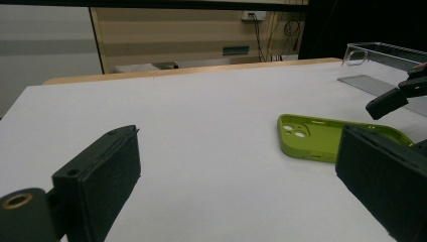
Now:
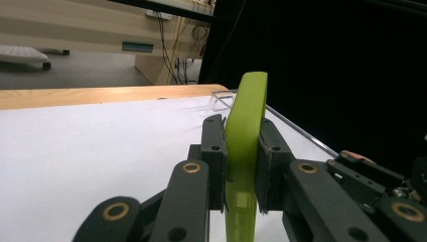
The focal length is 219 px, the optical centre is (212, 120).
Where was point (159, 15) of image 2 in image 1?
[254, 17]
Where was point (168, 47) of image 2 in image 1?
[262, 47]
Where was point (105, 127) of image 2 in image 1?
[258, 81]
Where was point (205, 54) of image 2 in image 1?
[303, 44]
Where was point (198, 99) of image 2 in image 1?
[323, 64]
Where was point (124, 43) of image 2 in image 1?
[224, 49]
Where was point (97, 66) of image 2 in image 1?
hidden
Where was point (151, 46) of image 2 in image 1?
[247, 48]
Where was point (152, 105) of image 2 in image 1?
[286, 69]
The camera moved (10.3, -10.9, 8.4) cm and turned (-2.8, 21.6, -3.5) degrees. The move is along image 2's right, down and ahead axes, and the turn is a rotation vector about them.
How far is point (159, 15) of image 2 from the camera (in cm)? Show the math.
Same point in image 1: (254, 17)
Lens distortion: small
Without the rotation = (254, 17) rotated by (2.8, -21.6, 3.5) degrees = (177, 4)
Parallax in x = 177 - 159 = 18 px
Pixels from centre = 177 - 212 = -35 px
Depth = (focal length * move right - pixels from centre * move ahead) / parallax = (219 * 10.3 - (-35) * 8.4) / 18 = (2255.7 - (-294)) / 18 = 2549.7 / 18 = 141.6 cm
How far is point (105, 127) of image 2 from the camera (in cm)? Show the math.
Same point in image 1: (258, 81)
Lens distortion: small
Without the rotation = (258, 81) rotated by (2.8, -21.6, 3.5) degrees = (177, 70)
Parallax in x = 177 - 105 = 72 px
Pixels from centre = 177 - 212 = -35 px
Depth = (focal length * move right - pixels from centre * move ahead) / parallax = (219 * 10.3 - (-35) * 8.4) / 72 = (2255.7 - (-294)) / 72 = 2549.7 / 72 = 35.4 cm
